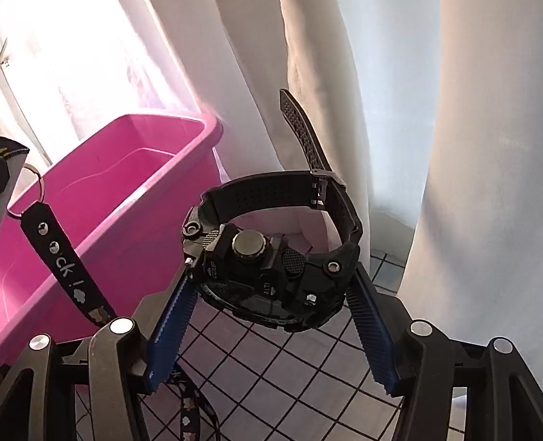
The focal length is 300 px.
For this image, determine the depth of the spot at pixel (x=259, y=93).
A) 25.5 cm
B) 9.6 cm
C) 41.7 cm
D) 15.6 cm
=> A
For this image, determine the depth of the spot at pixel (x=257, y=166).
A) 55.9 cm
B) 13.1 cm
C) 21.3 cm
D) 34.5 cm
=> D
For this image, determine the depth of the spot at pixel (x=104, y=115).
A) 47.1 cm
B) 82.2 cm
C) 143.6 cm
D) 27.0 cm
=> A
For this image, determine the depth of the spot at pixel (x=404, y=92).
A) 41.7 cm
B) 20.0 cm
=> B
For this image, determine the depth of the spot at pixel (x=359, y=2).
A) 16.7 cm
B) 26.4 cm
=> A
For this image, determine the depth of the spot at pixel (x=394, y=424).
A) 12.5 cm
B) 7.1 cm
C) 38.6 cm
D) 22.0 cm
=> D
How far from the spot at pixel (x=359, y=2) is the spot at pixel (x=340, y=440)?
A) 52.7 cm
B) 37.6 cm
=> B
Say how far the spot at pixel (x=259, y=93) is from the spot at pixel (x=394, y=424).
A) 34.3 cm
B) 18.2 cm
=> A
